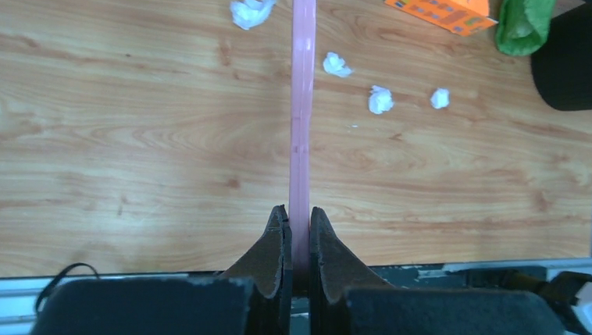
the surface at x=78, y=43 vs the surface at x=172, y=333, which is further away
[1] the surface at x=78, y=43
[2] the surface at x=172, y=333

[1] the surface at x=78, y=43

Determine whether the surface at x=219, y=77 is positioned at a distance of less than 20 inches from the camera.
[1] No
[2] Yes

[2] Yes

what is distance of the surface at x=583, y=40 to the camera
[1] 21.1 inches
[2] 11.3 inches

[1] 21.1 inches

